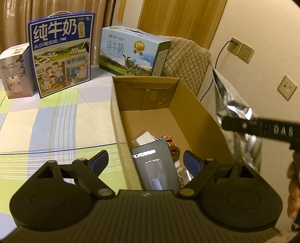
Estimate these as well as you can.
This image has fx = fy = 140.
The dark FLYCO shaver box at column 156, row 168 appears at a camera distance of 23 centimeters.
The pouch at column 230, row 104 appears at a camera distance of 16 centimeters.
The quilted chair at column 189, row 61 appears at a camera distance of 73 centimeters.
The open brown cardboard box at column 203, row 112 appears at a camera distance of 34 centimeters.
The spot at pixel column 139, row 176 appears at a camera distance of 22 centimeters.
